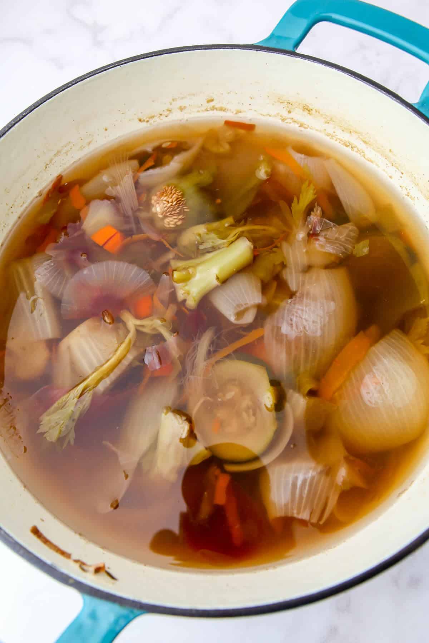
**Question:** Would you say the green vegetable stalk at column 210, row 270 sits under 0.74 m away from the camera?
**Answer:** Yep.

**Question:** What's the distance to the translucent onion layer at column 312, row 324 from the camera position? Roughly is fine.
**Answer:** 35 cm.

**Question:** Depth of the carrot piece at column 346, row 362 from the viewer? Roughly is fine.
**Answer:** 35 cm.

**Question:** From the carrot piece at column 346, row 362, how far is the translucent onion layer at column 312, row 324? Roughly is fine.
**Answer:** 3 cm.

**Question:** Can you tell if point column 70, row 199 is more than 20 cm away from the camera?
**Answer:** Yep.

